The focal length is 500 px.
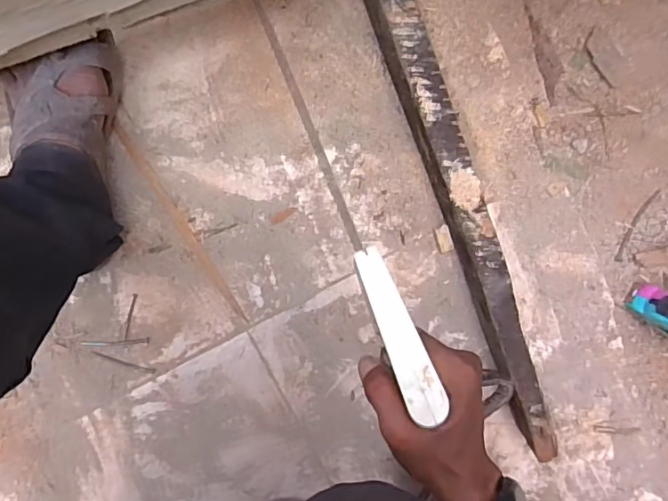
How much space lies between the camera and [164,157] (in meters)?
0.54

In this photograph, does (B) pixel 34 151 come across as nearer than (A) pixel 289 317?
Yes

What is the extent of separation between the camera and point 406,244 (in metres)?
0.57

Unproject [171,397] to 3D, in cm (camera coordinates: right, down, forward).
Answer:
(-18.0, 16.1, 56.6)

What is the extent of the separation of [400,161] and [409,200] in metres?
0.04

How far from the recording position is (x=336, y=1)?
529mm

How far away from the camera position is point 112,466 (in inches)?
22.59

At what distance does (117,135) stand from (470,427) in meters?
0.44

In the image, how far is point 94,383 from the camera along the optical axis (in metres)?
0.56

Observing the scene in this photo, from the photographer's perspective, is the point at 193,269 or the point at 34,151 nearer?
the point at 34,151

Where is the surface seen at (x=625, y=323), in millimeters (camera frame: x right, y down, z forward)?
(344, 85, 592)

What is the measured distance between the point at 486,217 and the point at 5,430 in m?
0.56

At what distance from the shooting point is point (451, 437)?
34.7cm

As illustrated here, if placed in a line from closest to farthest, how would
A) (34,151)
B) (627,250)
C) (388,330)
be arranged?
(388,330), (34,151), (627,250)

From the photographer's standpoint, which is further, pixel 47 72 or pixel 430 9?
pixel 430 9

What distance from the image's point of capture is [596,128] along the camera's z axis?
0.57 m

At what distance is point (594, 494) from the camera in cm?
61.3

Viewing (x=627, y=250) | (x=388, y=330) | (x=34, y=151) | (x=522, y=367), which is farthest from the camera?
(x=627, y=250)

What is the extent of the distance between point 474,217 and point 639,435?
14.05 inches

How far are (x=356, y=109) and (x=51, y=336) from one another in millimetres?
409

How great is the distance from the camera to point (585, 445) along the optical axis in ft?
1.99

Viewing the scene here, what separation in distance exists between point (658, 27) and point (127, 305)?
67.5 cm

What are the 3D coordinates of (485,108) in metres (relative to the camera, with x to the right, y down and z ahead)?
(0.169, -0.159, 0.553)
